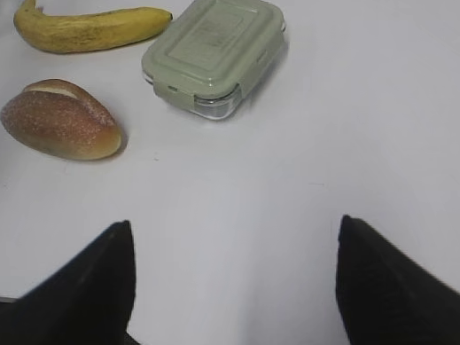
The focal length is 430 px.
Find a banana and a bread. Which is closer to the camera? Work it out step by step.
Banana: at (89, 32), depth ≈ 47.5 cm
Bread: at (55, 118), depth ≈ 36.8 cm
Comparison: 36.8 < 47.5
Closer to the camera: bread
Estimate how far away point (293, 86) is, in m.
0.449
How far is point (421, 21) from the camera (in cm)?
49.1
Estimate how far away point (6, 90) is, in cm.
47.4
